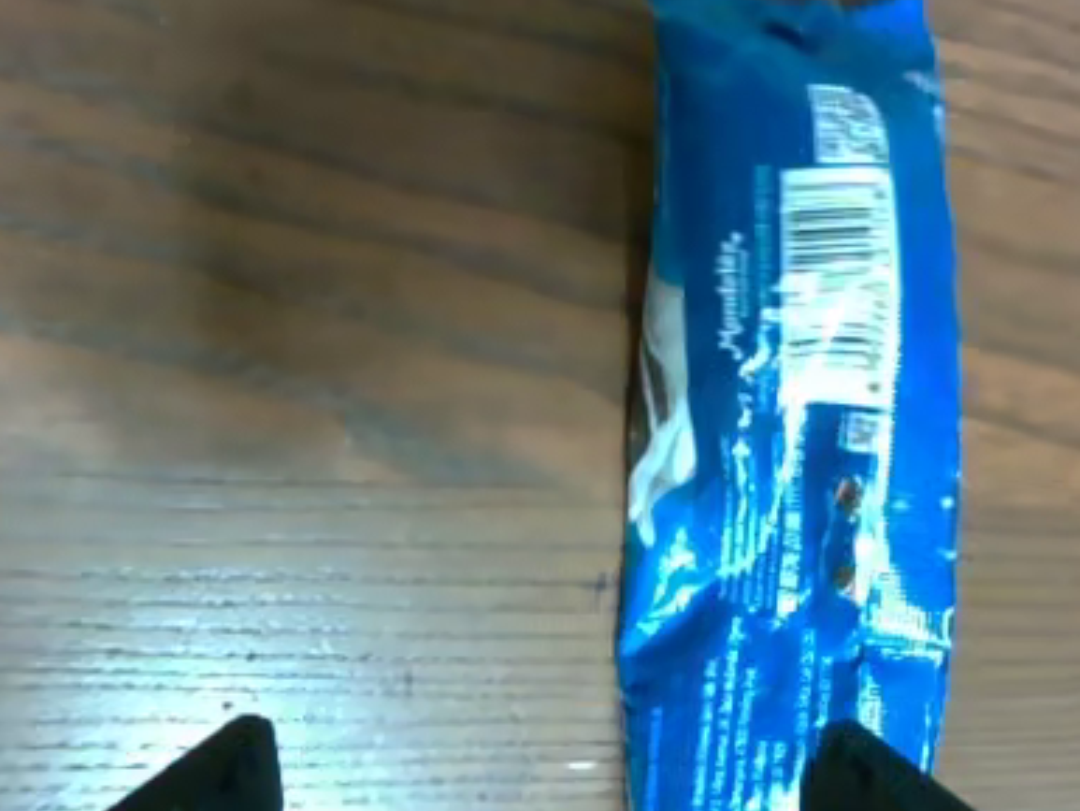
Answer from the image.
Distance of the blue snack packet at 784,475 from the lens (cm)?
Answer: 13.8 centimeters or so.
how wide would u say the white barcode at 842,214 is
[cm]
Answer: It measures about 1.8 centimeters.
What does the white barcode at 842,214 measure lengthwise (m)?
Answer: Estimated 0.034 meters.
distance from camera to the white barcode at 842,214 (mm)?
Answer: That's 129 millimeters.
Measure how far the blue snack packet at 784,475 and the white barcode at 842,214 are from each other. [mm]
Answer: ~39 millimeters
